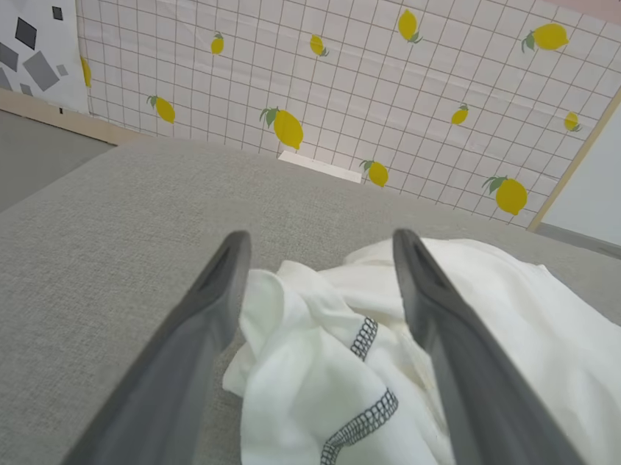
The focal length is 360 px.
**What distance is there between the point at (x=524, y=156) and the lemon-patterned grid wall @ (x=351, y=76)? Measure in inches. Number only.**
17.8

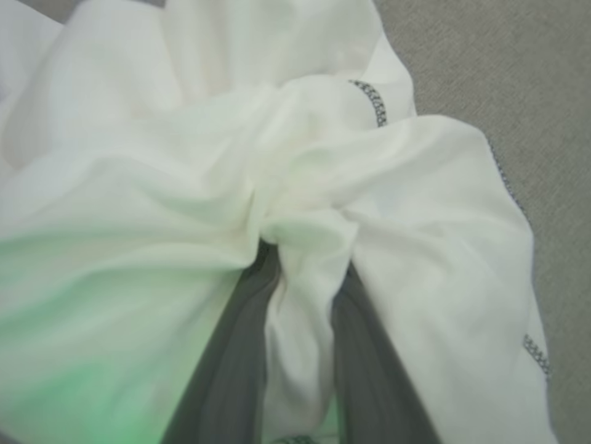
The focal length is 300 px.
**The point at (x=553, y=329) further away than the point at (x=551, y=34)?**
No

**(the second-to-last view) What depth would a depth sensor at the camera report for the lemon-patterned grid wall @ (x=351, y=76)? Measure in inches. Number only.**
32.7

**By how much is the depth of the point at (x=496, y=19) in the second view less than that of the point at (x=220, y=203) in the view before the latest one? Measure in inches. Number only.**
6.0

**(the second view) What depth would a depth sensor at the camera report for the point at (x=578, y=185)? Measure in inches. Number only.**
6.9

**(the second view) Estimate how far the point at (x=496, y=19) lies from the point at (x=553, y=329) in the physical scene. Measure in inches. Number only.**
7.4

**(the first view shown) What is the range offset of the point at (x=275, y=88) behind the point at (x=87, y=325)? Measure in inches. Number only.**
26.2

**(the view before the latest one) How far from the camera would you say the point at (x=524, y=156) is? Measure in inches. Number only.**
33.7

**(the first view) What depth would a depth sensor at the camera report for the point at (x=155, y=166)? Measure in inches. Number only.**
14.8

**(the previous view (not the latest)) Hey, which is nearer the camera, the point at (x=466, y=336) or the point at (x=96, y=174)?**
point at (x=466, y=336)

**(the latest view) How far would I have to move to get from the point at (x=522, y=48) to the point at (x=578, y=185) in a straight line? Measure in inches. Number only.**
3.6

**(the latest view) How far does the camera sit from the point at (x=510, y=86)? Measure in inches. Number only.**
7.0

